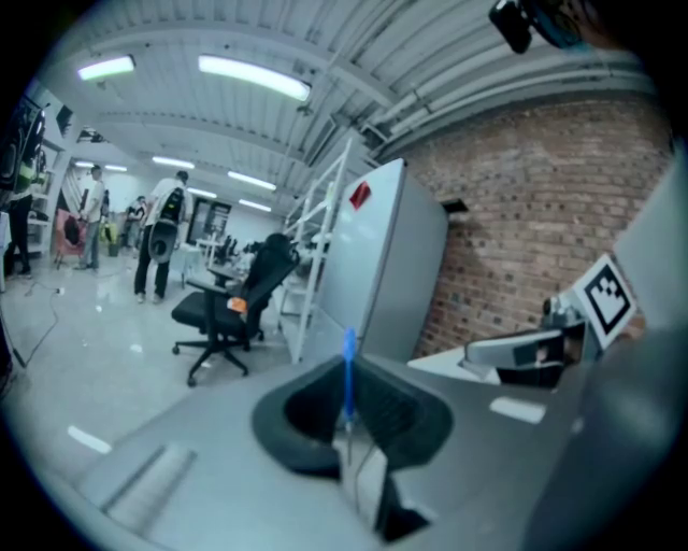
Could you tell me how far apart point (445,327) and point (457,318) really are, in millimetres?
96 millimetres
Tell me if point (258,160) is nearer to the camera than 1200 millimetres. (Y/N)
N
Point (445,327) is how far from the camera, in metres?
0.886 metres
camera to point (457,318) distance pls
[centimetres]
83.9 centimetres
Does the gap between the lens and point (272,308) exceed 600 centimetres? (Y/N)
N
